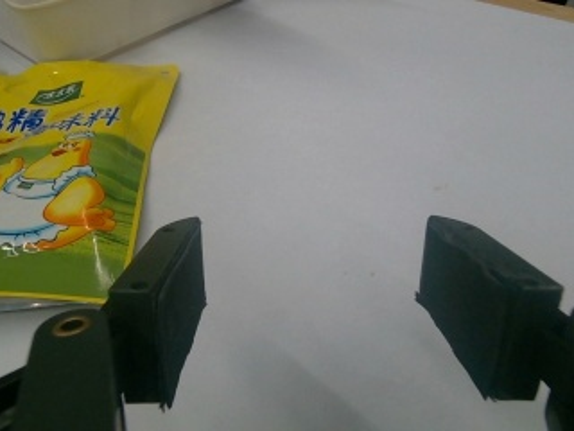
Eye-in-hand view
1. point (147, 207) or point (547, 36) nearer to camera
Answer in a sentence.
Point (147, 207) is nearer.
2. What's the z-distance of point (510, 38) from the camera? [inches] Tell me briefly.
Close to 12.4 inches.
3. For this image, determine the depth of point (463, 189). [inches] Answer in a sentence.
It's roughly 8.0 inches from the lens.
